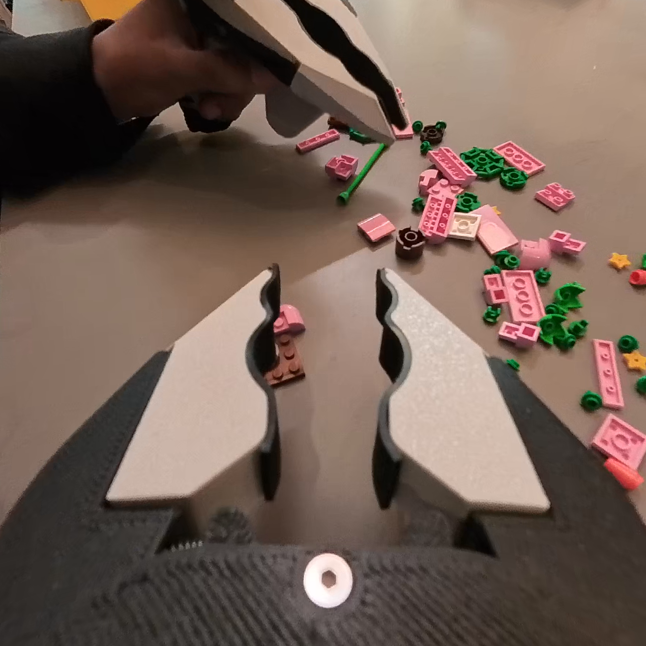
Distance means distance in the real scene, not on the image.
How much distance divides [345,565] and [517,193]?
24.8 centimetres

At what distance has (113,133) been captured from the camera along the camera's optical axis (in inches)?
10.28

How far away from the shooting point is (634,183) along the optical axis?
237 millimetres

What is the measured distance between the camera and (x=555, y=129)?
270 mm

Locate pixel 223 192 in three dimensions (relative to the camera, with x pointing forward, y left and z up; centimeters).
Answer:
(25.8, 6.6, 8.6)

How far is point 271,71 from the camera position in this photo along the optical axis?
193mm

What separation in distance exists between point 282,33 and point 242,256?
4.48 inches

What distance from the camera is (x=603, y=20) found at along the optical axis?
344 mm

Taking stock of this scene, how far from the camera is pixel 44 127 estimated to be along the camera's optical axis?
0.24 metres

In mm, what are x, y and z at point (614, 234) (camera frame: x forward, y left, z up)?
(218, -163, 50)

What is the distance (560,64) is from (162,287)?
1.161 ft

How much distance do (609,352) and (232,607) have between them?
19.4 cm

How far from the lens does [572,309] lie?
195 millimetres

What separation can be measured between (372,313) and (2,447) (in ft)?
0.59

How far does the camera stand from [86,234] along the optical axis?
247 mm

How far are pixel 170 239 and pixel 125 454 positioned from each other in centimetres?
19.2

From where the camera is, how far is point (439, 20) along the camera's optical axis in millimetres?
364

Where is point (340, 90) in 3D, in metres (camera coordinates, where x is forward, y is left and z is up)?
(0.197, -0.009, 0.119)
